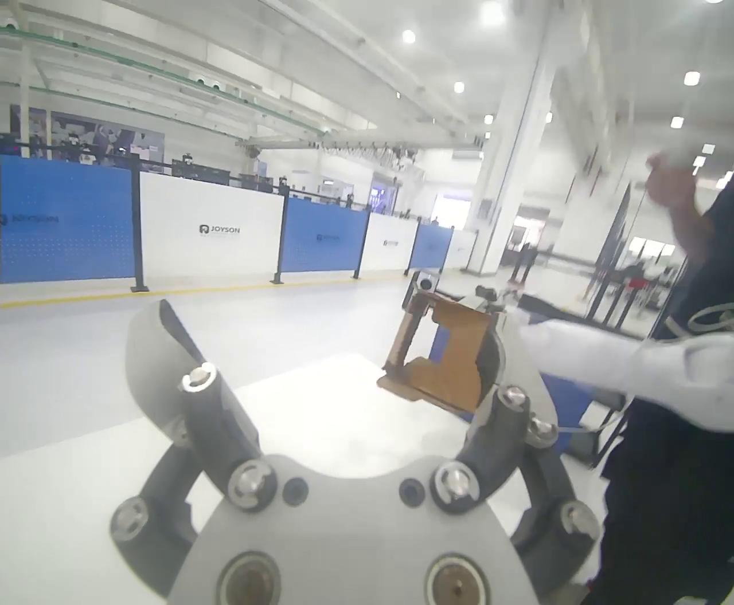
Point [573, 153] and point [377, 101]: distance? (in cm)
449

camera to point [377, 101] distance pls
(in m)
5.62

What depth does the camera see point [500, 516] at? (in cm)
44

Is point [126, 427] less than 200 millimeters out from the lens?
no

